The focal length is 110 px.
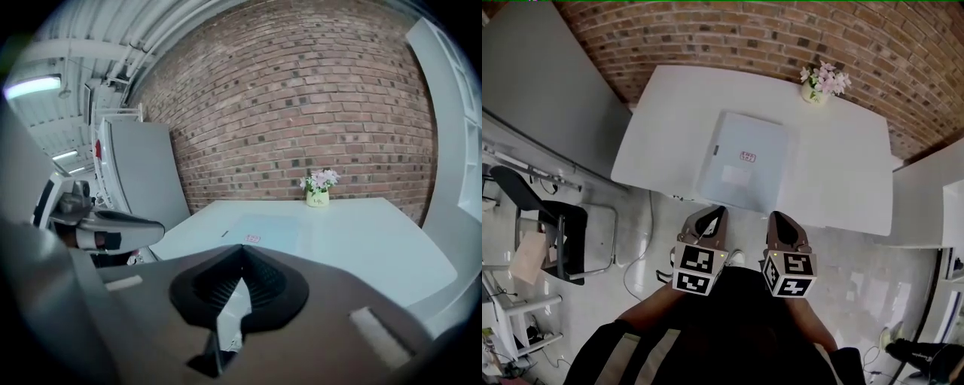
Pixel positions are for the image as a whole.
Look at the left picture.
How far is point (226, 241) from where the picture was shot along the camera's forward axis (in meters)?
0.345

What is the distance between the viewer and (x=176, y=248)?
414 millimetres

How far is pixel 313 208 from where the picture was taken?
53.4 centimetres

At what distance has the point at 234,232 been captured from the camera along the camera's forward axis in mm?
389

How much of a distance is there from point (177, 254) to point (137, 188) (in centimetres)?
58.1

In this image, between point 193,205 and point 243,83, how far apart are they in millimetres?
1107

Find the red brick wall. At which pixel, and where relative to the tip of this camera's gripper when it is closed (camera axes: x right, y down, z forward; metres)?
[301,98], offset (0.325, -0.553, 0.374)

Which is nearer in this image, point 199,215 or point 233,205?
point 199,215

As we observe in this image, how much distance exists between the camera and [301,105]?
0.498 metres

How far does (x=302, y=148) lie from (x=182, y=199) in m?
1.032

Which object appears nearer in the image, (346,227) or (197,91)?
(346,227)

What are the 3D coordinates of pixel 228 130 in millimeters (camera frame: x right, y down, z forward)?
(-99, -394, 704)

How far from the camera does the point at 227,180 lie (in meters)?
0.834

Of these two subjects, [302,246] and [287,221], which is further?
[287,221]

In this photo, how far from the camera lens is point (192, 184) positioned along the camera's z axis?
0.999m

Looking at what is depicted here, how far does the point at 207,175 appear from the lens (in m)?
0.894

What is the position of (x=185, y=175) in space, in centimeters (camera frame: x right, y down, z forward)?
(-55.5, -13.1, 100.3)

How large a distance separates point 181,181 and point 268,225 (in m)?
0.987
